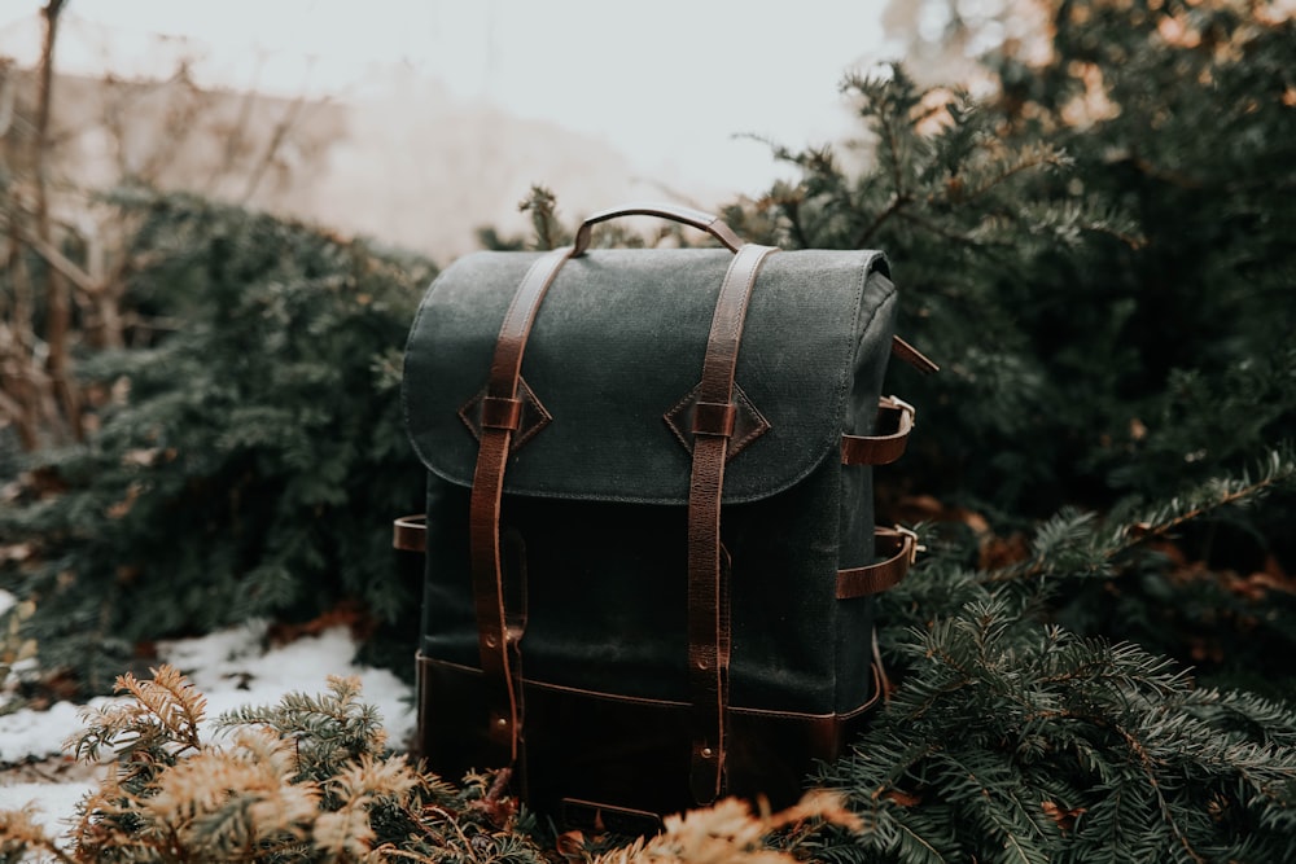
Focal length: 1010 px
1. How far are the leather carry handle at (x=662, y=214) and the backpack flap at (x=652, y=369) from each other?
125 mm
2. Let me know the depth of the leather trim on bottom.
695 mm
3. Tell me how far into the scene the leather carry handle sits, measured from the camera.
726 mm
4. What depth does the camera see the brown leather strap at (x=708, y=529) at?
641 mm
